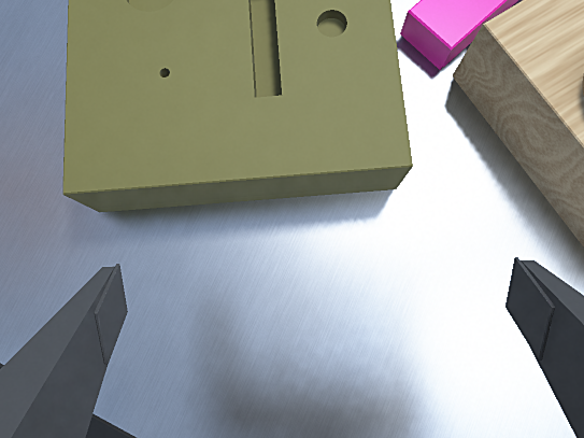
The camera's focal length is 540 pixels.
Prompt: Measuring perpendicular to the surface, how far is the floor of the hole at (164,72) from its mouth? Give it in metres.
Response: 0.006 metres

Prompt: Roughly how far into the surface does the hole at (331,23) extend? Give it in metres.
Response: 0.006 metres

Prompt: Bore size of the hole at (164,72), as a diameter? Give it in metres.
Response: 0.004 metres

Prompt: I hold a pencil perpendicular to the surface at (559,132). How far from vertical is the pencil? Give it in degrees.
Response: 90 degrees

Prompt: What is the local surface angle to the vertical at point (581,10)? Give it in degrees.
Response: 90 degrees

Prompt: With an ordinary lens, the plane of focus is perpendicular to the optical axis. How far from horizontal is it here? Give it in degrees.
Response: 10 degrees

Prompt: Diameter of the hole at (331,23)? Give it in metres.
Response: 0.012 metres

